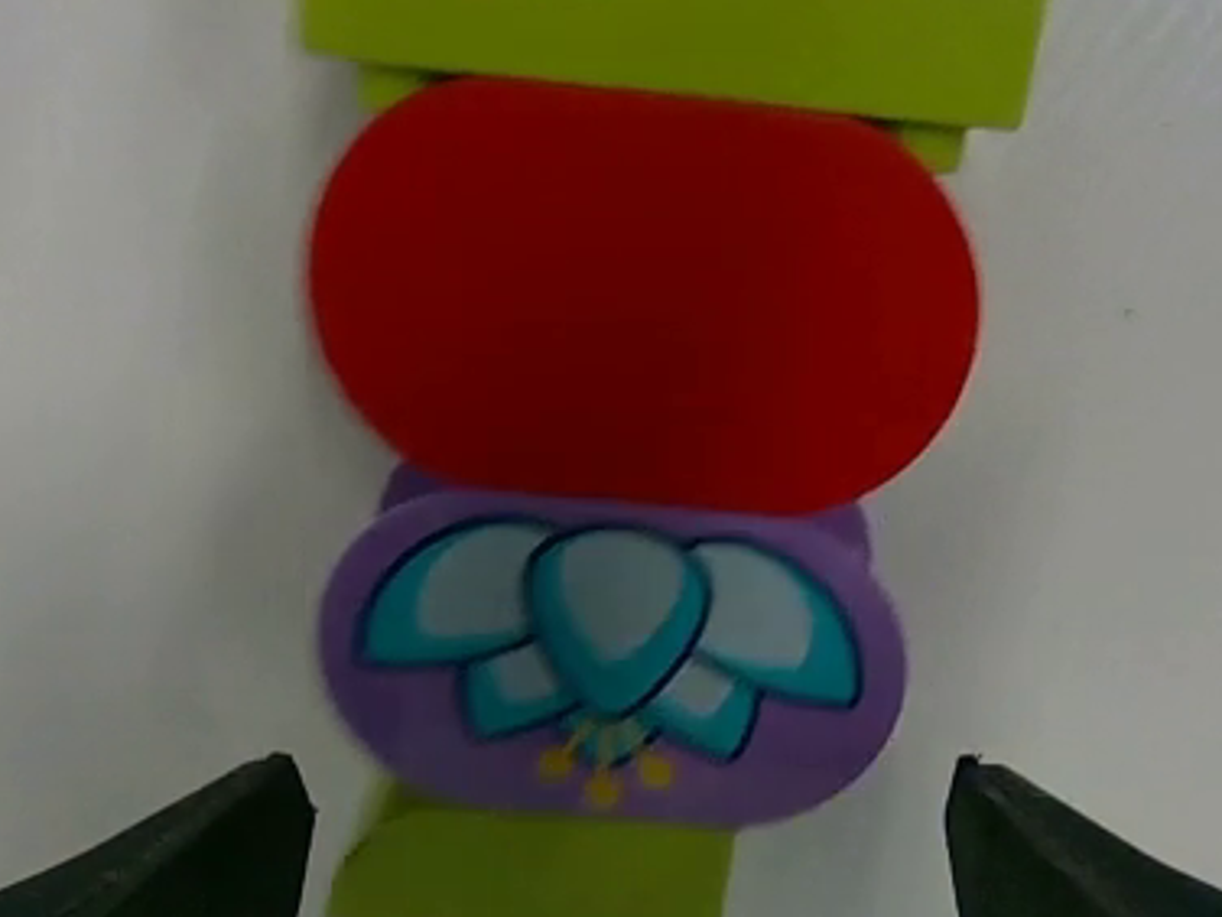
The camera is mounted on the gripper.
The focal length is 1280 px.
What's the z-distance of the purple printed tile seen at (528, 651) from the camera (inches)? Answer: 5.3 in
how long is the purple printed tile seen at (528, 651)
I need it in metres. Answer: 0.063 m
